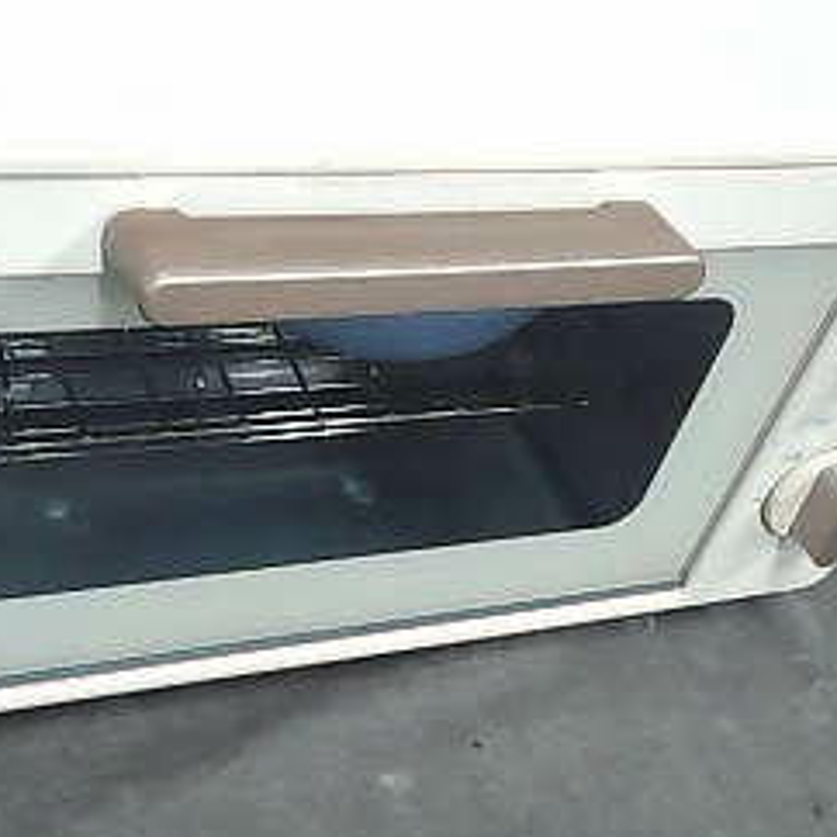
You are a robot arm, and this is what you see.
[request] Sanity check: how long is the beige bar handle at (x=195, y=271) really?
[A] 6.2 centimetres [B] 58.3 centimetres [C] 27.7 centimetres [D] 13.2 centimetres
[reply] D
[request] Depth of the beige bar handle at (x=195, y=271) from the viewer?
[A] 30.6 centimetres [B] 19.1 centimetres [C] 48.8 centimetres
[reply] A
